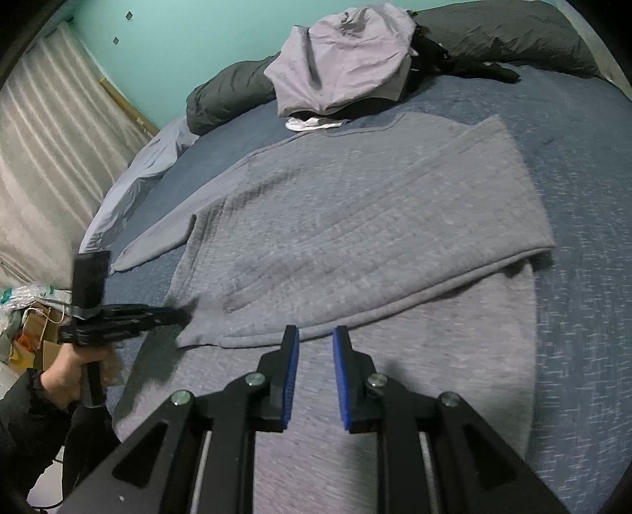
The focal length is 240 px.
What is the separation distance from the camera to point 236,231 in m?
0.353

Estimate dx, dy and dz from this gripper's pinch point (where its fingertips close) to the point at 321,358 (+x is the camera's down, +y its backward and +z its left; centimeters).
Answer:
(3.8, -6.1, -0.1)

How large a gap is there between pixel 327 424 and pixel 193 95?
4.026 feet

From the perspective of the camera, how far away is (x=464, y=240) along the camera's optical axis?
174mm

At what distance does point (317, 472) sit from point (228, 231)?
13.33 inches

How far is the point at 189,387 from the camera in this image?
0.230 meters

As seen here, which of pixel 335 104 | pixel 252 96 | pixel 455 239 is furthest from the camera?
pixel 252 96

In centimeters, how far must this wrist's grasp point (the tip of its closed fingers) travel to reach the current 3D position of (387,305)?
8.1

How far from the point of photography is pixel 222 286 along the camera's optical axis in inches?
11.62

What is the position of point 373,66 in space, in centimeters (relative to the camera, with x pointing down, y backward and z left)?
(-40.6, -36.0, -10.9)

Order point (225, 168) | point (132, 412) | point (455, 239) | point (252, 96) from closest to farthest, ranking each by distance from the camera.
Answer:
1. point (455, 239)
2. point (132, 412)
3. point (225, 168)
4. point (252, 96)

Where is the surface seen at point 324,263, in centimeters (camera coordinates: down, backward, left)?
(-0.4, -23.9, -0.5)

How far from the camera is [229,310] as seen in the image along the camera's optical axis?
0.900 ft

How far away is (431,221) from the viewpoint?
0.659 feet

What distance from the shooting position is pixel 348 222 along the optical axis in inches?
9.90

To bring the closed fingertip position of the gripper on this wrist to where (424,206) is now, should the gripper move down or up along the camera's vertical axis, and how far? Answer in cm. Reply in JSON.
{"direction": "up", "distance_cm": 9.5}

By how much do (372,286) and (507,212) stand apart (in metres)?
0.140

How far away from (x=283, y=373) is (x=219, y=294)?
235mm

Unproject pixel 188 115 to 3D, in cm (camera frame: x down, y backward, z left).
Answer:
(-68.1, -82.1, 58.6)

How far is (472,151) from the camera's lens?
0.216m

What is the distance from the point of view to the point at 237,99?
0.764 metres

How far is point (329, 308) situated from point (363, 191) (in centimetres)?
14.1

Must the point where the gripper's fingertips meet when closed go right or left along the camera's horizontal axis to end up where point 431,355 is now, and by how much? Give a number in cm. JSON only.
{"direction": "right", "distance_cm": 7.9}

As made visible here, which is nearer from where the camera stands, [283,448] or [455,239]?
[283,448]

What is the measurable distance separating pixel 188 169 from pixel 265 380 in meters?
0.853
